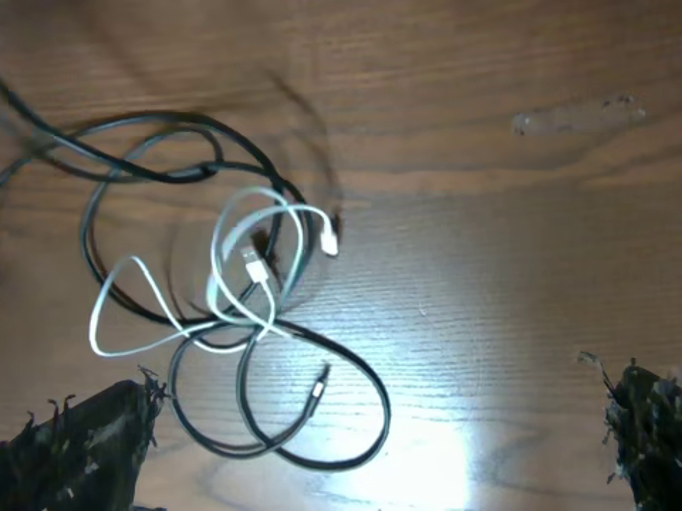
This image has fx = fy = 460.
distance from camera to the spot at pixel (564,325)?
31.2 centimeters.
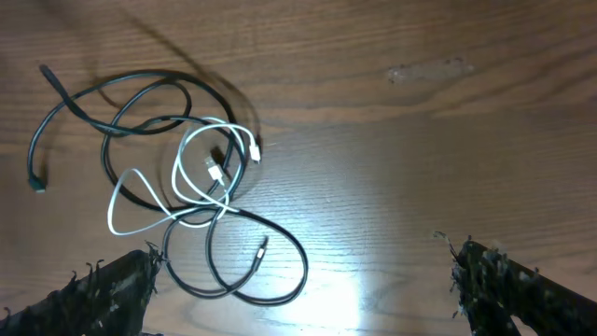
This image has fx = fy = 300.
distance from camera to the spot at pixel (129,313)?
8.5 centimeters.
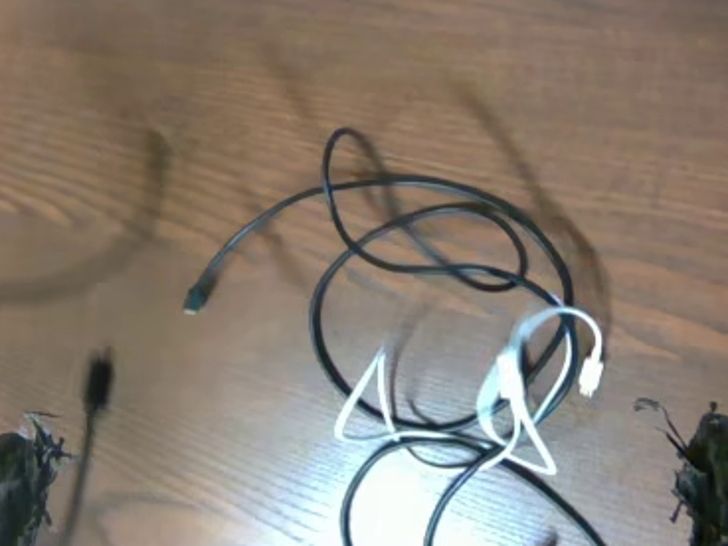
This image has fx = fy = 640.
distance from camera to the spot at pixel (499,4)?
41.2 centimeters.
